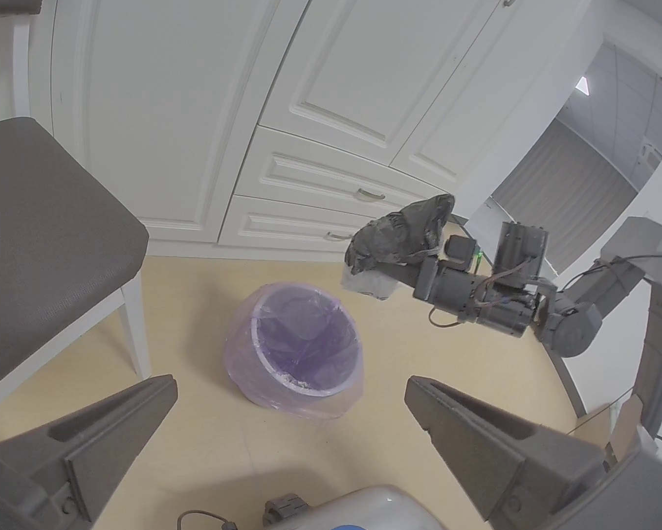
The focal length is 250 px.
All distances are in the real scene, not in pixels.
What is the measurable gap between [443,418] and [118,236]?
9.97 inches

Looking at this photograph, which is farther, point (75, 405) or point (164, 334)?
point (164, 334)

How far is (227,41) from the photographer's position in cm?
30.5

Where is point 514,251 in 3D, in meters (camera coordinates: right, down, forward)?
(0.196, -0.013, 0.243)

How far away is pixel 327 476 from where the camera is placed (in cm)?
50.8

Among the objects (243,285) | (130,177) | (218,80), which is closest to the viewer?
(218,80)

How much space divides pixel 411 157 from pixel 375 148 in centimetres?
14.3

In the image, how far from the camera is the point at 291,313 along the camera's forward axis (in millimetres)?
488

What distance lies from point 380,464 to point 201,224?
31.92 inches

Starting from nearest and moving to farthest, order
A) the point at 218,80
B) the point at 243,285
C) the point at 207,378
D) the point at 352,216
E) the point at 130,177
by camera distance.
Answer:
the point at 218,80 < the point at 130,177 < the point at 207,378 < the point at 243,285 < the point at 352,216

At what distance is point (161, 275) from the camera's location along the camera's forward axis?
1.977 feet

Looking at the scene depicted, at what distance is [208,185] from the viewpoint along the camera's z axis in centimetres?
52.0

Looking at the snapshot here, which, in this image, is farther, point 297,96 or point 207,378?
point 207,378

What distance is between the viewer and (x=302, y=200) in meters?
0.68

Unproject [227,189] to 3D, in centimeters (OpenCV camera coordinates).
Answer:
(-24.2, -18.0, 54.9)

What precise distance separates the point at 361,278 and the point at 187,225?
482mm

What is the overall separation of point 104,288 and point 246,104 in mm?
420

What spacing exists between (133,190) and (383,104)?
0.60 meters

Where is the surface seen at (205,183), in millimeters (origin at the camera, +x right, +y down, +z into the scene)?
(-282, -186, 510)

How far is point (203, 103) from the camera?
0.37 m

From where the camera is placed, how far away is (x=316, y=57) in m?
0.39

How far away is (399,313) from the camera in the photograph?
1044 mm

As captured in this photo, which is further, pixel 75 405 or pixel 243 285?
pixel 243 285
